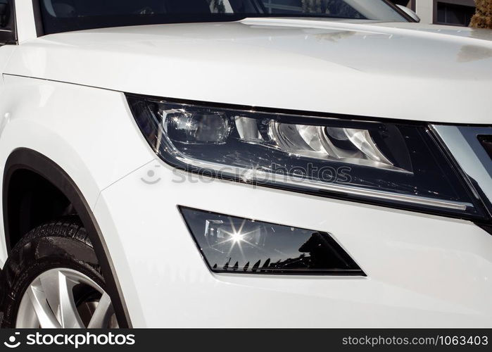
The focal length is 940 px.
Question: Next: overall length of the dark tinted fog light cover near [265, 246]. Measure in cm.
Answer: 36.1cm.

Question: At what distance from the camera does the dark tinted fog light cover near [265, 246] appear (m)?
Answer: 1.925m.

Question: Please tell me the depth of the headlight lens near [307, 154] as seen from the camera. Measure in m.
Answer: 1.977m.

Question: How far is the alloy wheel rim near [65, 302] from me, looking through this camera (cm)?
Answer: 240.4cm.

